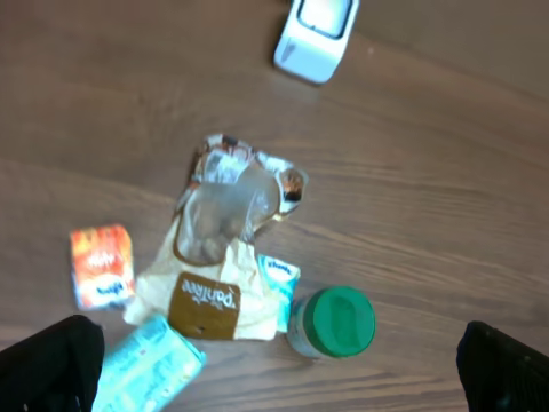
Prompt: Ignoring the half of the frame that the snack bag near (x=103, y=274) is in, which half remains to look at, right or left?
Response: right

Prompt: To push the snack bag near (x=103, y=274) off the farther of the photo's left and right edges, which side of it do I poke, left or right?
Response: left

